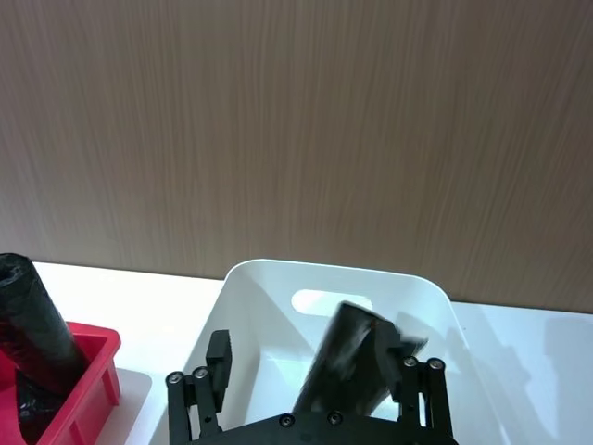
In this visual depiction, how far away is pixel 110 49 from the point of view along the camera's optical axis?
375 millimetres

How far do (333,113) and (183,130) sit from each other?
0.167 meters

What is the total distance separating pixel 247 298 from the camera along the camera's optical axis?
353 mm

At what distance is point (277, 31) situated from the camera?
354 mm

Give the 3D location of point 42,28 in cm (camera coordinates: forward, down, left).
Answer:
(37.0, -19.9, 25.8)

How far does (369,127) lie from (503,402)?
0.314 meters

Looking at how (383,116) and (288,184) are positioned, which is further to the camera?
(288,184)

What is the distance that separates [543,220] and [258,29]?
1.264 feet

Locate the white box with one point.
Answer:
(268, 278)

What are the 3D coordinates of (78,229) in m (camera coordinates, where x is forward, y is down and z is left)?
(0.487, 0.009, 0.291)

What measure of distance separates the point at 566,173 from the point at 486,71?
15.1cm

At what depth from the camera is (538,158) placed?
39.2 cm

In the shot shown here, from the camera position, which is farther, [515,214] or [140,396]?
[515,214]

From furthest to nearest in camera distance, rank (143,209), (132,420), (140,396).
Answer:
1. (143,209)
2. (140,396)
3. (132,420)

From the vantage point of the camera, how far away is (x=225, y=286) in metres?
0.315

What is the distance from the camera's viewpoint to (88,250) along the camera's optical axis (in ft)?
1.651

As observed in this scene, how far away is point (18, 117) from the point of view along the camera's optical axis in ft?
1.370

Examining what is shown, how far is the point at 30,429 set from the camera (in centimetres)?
27.0
